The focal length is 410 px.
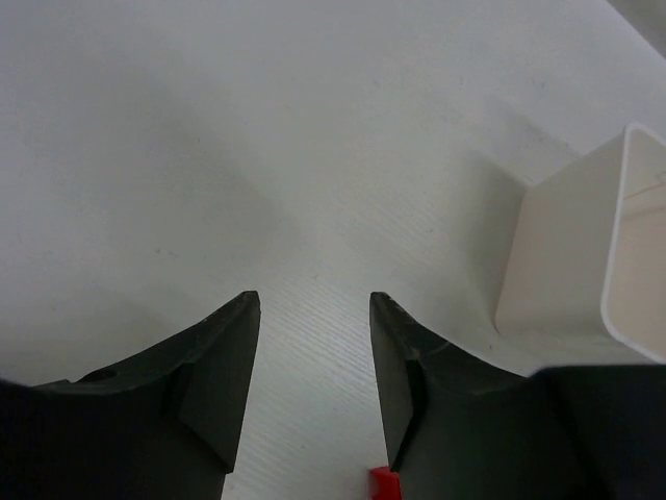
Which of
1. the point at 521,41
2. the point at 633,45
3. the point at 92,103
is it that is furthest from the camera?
the point at 633,45

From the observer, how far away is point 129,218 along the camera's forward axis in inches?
8.61

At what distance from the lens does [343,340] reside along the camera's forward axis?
248 millimetres

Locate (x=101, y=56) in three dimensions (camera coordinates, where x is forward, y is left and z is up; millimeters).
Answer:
(231, 134, 114)

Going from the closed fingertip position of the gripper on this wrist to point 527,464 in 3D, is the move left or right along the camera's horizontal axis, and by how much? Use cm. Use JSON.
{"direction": "right", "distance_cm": 2.5}

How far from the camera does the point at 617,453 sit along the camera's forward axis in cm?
3.0

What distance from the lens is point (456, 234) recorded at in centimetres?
29.6

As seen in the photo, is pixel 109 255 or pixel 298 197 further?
pixel 298 197

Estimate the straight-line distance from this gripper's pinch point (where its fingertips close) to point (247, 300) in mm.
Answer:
28

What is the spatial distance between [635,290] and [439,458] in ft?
0.968

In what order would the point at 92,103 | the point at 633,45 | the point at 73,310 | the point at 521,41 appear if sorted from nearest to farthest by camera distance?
the point at 73,310
the point at 92,103
the point at 521,41
the point at 633,45

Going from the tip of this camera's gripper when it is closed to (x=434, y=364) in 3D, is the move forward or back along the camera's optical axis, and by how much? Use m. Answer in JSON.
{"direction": "back", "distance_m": 0.068}

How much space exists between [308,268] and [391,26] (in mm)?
208

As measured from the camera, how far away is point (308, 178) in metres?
0.262

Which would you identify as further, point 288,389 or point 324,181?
point 324,181

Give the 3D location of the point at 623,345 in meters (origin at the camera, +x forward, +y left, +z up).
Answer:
(0.207, -0.148, -0.046)

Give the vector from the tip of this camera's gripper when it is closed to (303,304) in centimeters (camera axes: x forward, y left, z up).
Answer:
(9.4, 1.3, -1.3)

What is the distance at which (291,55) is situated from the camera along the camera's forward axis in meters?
0.278

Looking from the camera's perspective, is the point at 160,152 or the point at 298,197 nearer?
the point at 160,152

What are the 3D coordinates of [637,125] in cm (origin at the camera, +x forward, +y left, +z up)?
(24.9, -18.7, 8.0)

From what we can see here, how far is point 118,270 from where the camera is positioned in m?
0.211

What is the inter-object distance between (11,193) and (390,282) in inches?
8.45

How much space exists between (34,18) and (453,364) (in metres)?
0.281

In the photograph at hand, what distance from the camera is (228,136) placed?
0.249 meters

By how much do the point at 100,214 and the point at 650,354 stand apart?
298 mm

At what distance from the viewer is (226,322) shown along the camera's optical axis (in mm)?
109

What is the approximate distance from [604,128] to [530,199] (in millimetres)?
153
